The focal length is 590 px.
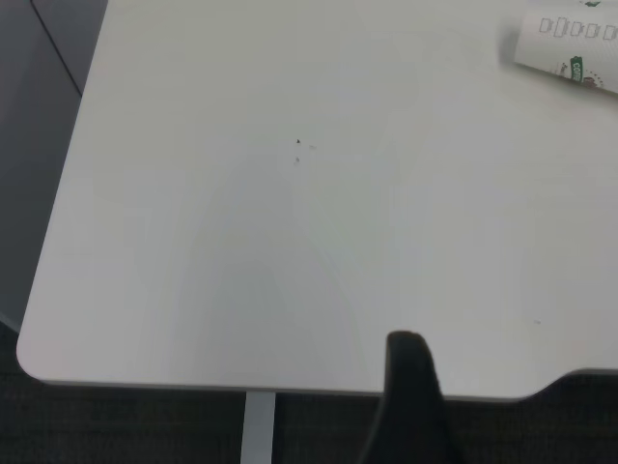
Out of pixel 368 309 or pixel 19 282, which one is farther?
pixel 19 282

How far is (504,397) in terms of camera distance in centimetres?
45.8

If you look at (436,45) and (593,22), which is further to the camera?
(436,45)

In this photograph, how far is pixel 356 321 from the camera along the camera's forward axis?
0.487 m

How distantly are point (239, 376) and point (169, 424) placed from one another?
0.825 meters

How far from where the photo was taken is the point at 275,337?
0.482m

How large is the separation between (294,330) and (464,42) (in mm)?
356

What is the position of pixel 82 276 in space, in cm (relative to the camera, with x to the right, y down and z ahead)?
(-19.9, 3.2, 50.9)

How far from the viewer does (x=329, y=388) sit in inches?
18.23

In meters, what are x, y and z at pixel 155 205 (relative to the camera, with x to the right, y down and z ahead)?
(-0.145, -0.031, 0.539)

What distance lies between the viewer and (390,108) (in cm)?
58.4

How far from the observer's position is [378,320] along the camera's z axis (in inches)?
19.18

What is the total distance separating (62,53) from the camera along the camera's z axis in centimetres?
99.3

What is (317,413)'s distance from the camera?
47.97 inches

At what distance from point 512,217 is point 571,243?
2.08 inches

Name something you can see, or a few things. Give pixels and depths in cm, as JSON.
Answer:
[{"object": "pale table leg", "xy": [258, 428], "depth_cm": 117.7}]

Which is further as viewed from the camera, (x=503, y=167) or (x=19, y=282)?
(x=19, y=282)

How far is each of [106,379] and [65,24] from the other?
704mm
